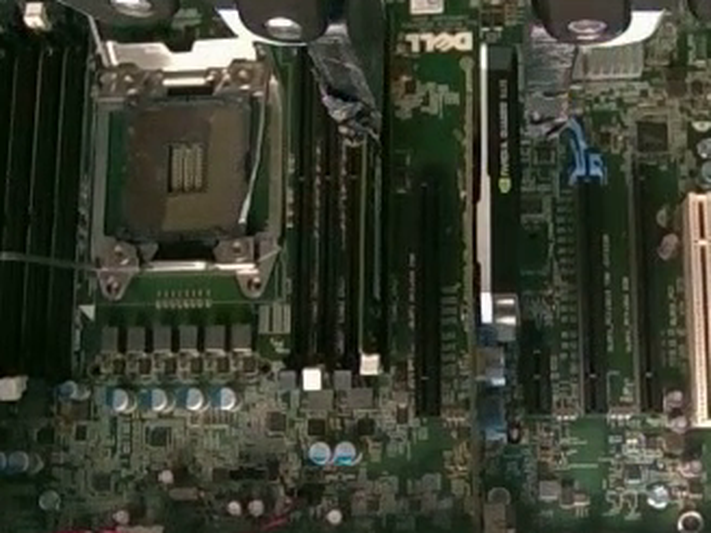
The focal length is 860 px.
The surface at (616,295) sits 12.3 inches from the camera.
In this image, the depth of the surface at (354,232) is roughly 13.2 inches.
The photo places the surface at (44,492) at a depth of 13.3 inches.
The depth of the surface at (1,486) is 13.5 inches.
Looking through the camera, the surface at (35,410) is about 13.6 inches away.
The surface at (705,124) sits 12.6 inches from the camera.
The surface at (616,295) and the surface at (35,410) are 8.9 inches apart.
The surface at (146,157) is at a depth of 14.2 inches.
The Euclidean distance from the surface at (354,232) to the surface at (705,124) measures 5.6 inches.
